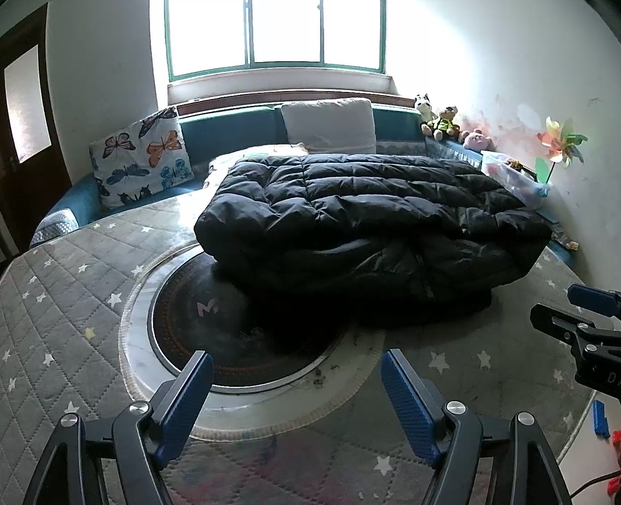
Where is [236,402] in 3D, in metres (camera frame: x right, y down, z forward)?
(-0.070, 0.144, 0.224)

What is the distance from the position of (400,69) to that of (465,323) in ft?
9.281

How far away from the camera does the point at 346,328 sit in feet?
0.982

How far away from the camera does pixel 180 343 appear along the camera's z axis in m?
0.277

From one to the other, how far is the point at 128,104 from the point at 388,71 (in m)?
2.460

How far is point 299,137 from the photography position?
1606mm

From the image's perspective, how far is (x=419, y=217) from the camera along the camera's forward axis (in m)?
0.304

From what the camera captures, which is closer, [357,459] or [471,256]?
[357,459]

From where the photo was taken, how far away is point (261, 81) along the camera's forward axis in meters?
1.957

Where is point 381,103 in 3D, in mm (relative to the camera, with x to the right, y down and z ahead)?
(613, -1284, 2010)

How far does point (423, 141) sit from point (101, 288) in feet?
7.626

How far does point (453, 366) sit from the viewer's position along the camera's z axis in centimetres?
25.2

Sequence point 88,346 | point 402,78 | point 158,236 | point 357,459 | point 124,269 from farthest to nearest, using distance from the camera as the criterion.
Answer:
point 402,78 → point 158,236 → point 124,269 → point 88,346 → point 357,459

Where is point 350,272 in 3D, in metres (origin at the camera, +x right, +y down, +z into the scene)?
(0.041, 0.020, 0.273)

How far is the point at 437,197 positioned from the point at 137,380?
0.454 meters

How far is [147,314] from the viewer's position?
0.305 metres

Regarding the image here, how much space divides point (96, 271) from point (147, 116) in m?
1.521

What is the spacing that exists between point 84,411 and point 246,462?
0.198 m

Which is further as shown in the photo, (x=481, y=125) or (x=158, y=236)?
(x=481, y=125)

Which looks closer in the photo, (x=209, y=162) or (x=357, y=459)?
(x=357, y=459)

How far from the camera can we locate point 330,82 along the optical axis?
2.160 metres

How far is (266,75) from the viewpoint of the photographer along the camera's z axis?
1.948 m

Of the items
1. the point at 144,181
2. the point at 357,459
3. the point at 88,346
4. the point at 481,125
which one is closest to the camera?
the point at 357,459
